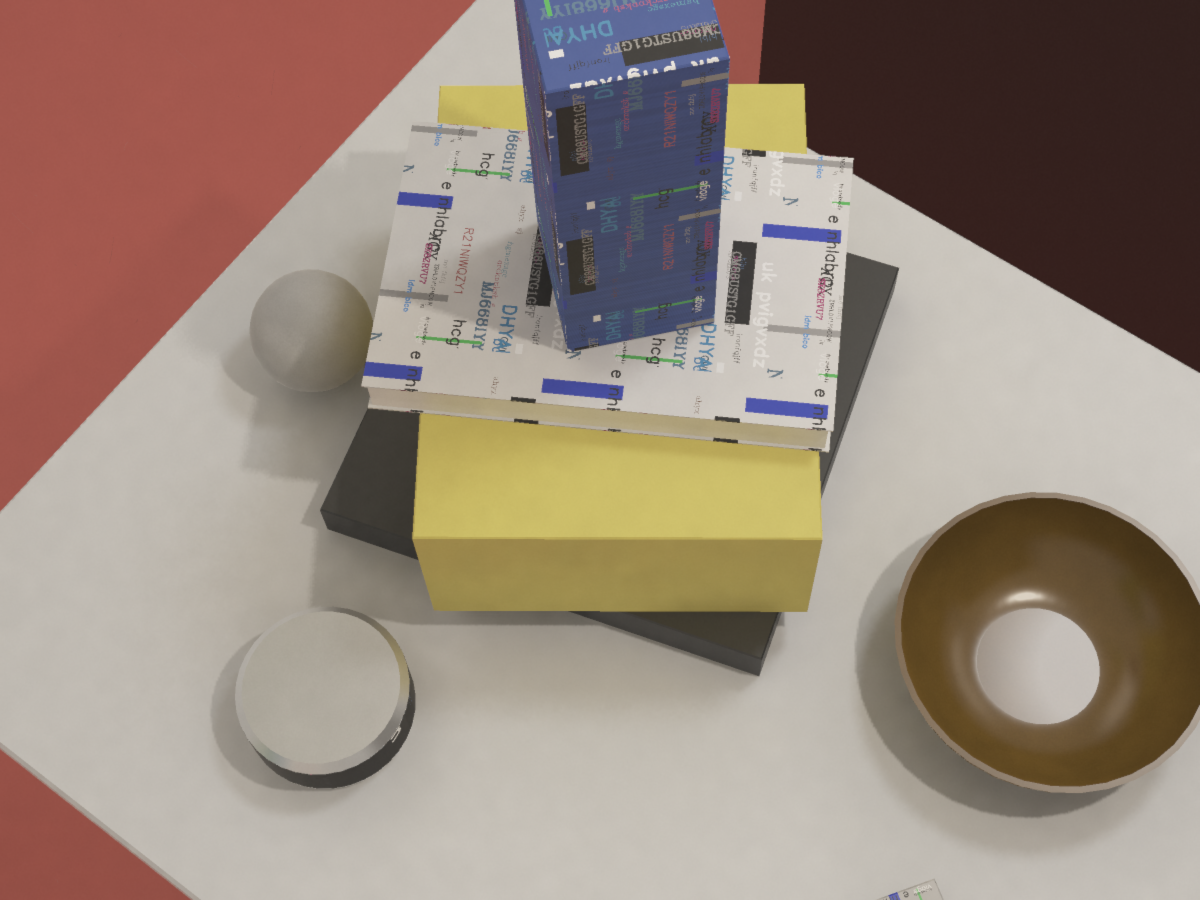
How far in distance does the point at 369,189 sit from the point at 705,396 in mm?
312

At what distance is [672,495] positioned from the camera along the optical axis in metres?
0.854

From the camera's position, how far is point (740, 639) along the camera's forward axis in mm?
923

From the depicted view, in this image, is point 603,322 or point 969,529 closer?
point 603,322

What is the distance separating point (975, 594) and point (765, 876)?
179 mm

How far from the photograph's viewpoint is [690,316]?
85.4 cm

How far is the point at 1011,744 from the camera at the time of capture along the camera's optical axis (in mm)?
916

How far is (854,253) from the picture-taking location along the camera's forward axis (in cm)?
104.6

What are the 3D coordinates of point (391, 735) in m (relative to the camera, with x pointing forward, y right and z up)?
(0.902, -0.100, -0.137)

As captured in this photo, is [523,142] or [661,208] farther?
[523,142]

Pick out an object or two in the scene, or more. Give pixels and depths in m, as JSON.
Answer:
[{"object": "bowl", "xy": [1052, 642], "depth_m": 0.942}, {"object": "box", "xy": [626, 160], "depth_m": 0.730}]

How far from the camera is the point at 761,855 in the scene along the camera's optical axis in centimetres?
90.4

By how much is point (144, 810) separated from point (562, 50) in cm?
45.0

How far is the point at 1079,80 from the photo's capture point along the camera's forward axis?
1423mm

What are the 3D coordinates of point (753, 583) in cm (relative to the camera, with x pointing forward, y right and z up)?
(89.3, 7.3, -6.3)

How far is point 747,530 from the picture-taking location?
2.774 ft

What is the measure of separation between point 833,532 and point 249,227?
1182mm
